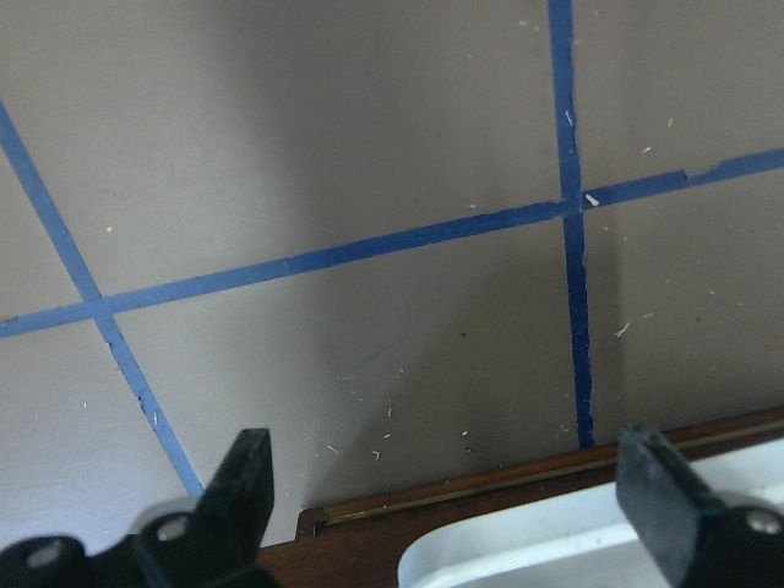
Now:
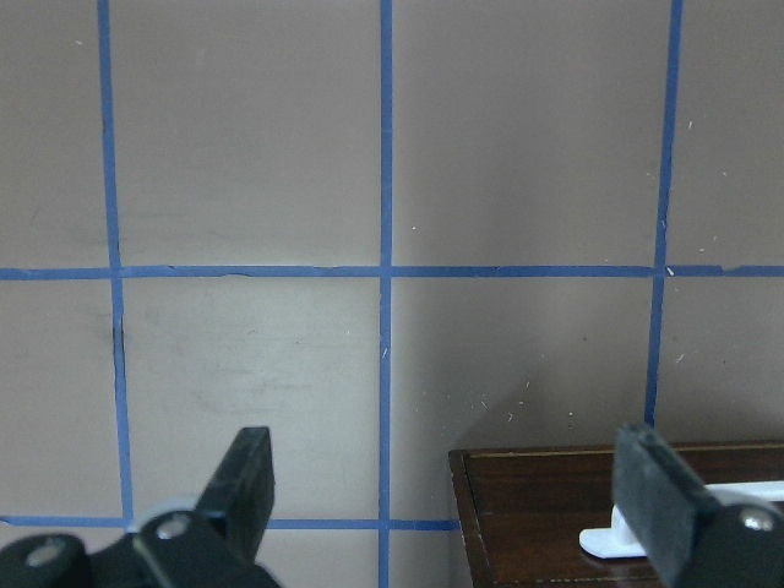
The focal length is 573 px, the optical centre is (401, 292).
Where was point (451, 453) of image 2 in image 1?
[302, 520]
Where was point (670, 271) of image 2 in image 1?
[592, 199]
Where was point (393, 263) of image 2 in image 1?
[107, 292]
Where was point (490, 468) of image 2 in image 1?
[348, 555]
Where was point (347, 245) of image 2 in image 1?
[15, 281]
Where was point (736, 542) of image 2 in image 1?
on the gripper
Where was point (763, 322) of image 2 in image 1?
[763, 248]
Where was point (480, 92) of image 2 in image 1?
out of view
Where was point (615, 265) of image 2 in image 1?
[491, 211]
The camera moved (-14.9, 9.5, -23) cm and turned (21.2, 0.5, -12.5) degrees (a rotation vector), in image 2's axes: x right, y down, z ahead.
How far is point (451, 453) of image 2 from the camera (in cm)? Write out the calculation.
Match in image 1: (302, 520)
Lens distortion: small
Corrected for the turn = (302, 520) rotated by (-21.2, -0.5, 12.5) degrees = (184, 784)
Parallax in y = 784 - 453 = 331 px
Pixels from centre = 784 - 292 = 492 px
Depth = (focal length · move down - pixels from centre · move ahead) / parallax = (573 · 9.5 - 492 · (-23)) / 331 = (5443.5 - (-11316)) / 331 = 16759.5 / 331 = 50.6 cm
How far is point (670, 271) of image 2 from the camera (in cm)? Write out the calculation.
Match in image 1: (592, 199)
Lens distortion: small
Corrected for the turn = (592, 199) rotated by (-21.2, -0.5, 12.5) degrees = (583, 456)
Parallax in y = 456 - 271 = 185 px
Pixels from centre = 456 - 292 = 164 px
Depth = (focal length · move down - pixels from centre · move ahead) / parallax = (573 · 9.5 - 164 · (-23)) / 185 = (5443.5 - (-3772)) / 185 = 9215.5 / 185 = 49.8 cm
